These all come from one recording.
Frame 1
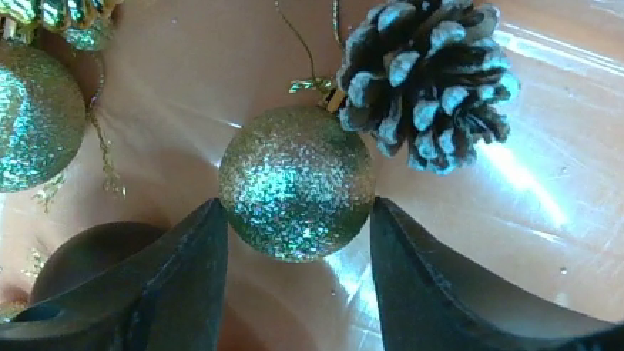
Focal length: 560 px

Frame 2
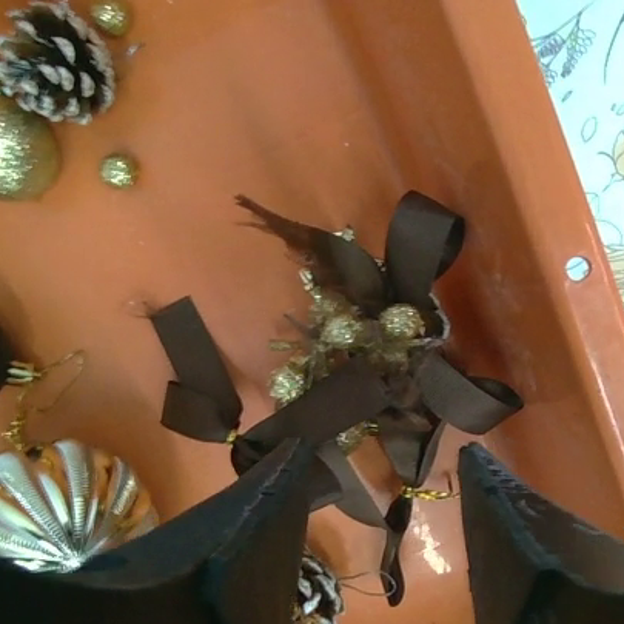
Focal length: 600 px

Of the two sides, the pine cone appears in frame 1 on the right.
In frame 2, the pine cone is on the left.
